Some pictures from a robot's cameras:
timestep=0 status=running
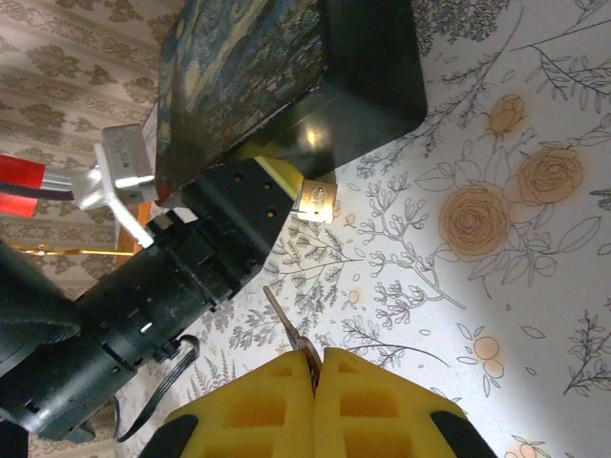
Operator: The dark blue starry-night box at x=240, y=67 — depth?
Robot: Around 23.8 centimetres.
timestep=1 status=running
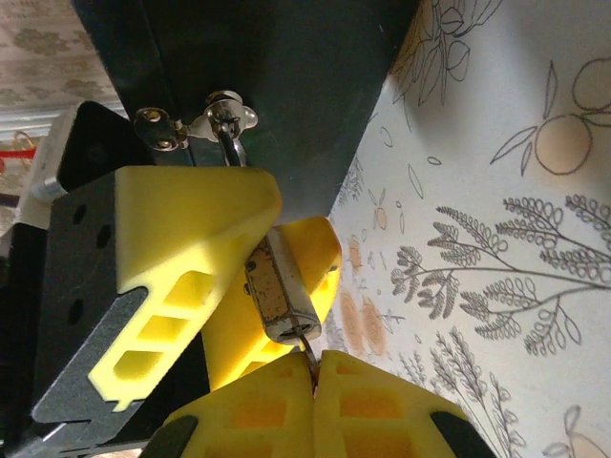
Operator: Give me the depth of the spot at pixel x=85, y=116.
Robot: That's 14.6 centimetres.
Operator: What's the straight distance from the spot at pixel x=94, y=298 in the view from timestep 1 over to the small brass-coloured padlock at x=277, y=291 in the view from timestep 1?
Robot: Estimated: 4.2 centimetres.
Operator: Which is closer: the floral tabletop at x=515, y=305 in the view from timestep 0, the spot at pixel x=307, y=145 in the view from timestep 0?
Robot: The floral tabletop at x=515, y=305 in the view from timestep 0 is nearer the lens.
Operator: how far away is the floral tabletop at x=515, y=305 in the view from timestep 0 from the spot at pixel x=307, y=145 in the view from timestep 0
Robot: About 14.7 centimetres apart.
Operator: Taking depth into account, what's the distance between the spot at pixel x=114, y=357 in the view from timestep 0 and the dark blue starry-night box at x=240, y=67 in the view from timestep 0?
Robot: 18.7 centimetres
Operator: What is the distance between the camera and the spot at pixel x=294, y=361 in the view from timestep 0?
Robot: 8.4 centimetres or so.
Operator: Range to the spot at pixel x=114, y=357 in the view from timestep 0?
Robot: It's 19.8 centimetres away.
